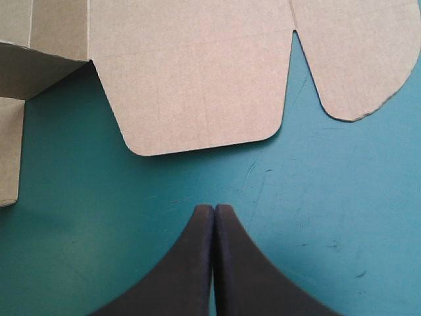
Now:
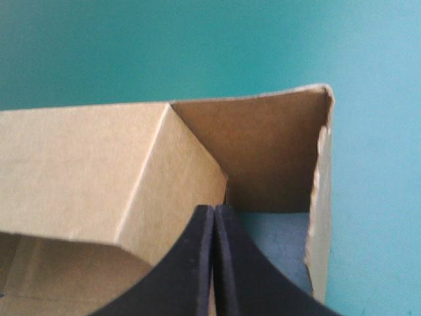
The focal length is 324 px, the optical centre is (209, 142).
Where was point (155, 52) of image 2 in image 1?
out of view
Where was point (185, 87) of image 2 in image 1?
out of view
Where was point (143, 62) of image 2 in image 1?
out of view
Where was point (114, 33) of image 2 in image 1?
out of view
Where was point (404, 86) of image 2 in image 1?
out of view
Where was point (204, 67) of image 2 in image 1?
out of view
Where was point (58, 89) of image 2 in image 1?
out of view
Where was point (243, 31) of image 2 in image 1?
out of view
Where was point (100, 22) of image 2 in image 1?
out of view
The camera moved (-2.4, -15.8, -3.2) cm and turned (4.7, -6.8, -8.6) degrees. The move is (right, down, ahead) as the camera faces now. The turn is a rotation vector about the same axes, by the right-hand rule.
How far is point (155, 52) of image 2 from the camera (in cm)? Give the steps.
In image 1: out of view, so can't triangulate
Estimated depth ≈ 50.7 cm
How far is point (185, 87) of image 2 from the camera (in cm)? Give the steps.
In image 1: out of view, so can't triangulate
Estimated depth ≈ 46.1 cm
